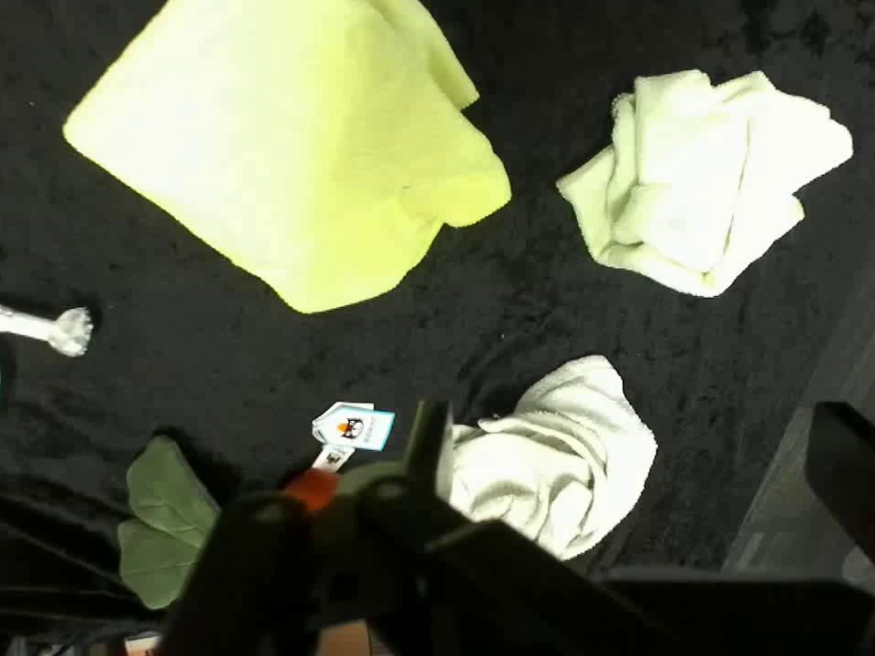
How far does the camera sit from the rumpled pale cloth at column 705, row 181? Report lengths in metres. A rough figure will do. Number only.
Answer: 0.39
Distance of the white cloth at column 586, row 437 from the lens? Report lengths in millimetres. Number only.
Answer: 463
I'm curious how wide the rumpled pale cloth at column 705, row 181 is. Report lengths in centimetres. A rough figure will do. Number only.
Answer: 13
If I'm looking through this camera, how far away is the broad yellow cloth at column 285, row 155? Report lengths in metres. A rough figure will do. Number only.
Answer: 0.34
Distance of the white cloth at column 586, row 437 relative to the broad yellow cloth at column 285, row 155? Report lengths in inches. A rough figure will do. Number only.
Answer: 10
